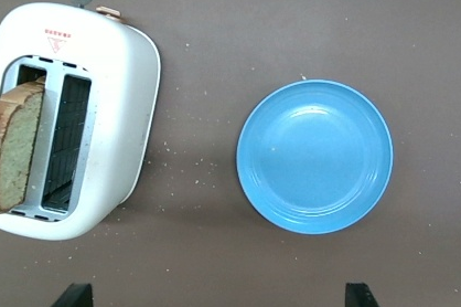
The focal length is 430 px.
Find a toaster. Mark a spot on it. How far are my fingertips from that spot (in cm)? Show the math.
Where the fingertips would meet: at (220, 292), depth ~ 16.4 cm
Toaster: at (97, 65), depth ~ 38.6 cm
Forward = object depth - fingertip depth = 38.6 - 16.4 = 22.2 cm
Right of the fingertips ~ -12.5 cm
Down from the fingertips ~ -12.1 cm
Straight-line distance = sqrt(forward**2 + right**2 + down**2) = sqrt(22.2**2 + (-12.5)**2 + (-12.1)**2) = 28.2 cm
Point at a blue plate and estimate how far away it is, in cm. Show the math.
Position in the image: (315, 147)
Edge pixels: (237, 156), (392, 156)
Size in pixels = 392 - 237 = 155 px
Real size ~ 19.7 cm
Depth = focal length * real size / size in pixels = 430 * 19.7 / 155 = 54.7 cm
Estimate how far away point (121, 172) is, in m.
0.448
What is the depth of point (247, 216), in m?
0.572
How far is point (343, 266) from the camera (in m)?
0.584
